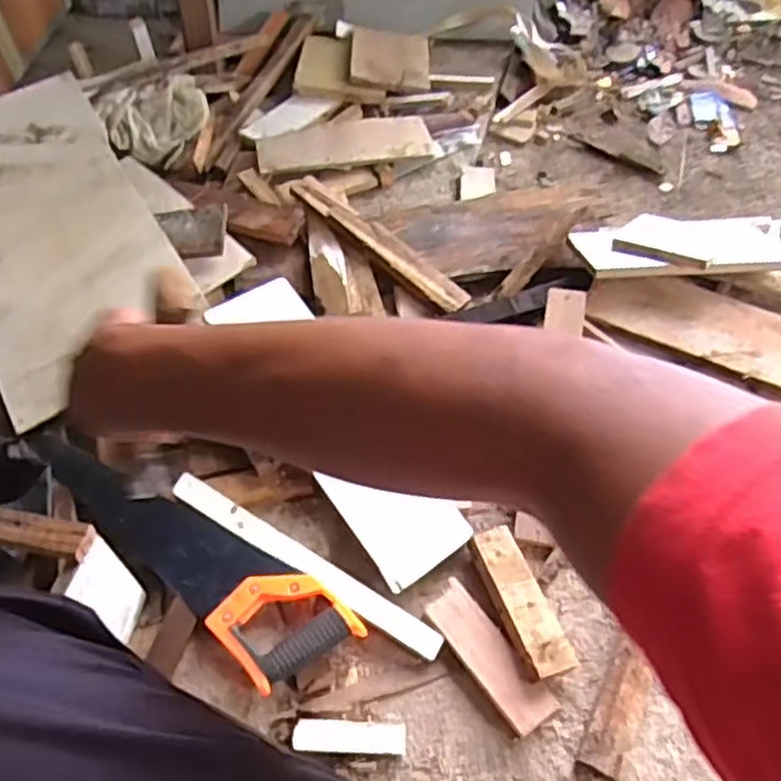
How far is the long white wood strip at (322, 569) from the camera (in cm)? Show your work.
Edge pixels: (178, 481), (439, 650)
True size ≈ 34.6 cm
Apparent size = √((439 - 178)² + (650 - 481)²) = 311 px
Focal length ≈ 740 px
Depth = focal length · true size / apparent size = 740 · 34.6 / 311 = 82.3 cm
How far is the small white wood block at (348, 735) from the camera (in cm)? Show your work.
Edge pixels: (291, 735), (406, 739)
True size ≈ 11.5 cm
Apparent size = √((406 - 291)² + (739 - 735)²) = 115 px
Depth = focal length · true size / apparent size = 740 · 11.5 / 115 = 74.0 cm
